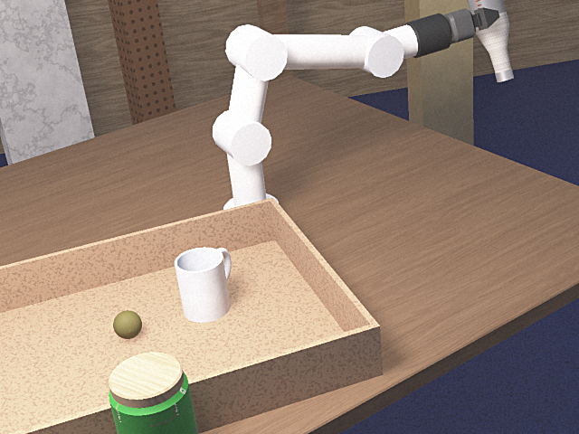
Input: What's the camera depth reading for the spot at <283, 391>?
A. 1.8 feet
B. 3.5 feet
Output: B
Input: Tell me if the bottle near <495, 37> is farther away than the ball near <128, 325>.
A. No
B. Yes
Output: B
Input: If I'm looking through this camera, how far away is the mug near <204, 285>?
A. 4.0 feet
B. 7.2 feet
Output: A
Input: Estimate the camera's range to the jar near <151, 396>.
A. 2.9 feet
B. 2.0 feet
C. 6.2 feet
D. 4.3 feet
Output: A
Input: what depth is the spot at <128, 287> at
A. 7.7 feet
B. 4.4 feet
Output: B
Input: the camera and the spot at <270, 180> more than 10 feet apart?
A. Yes
B. No
Output: B
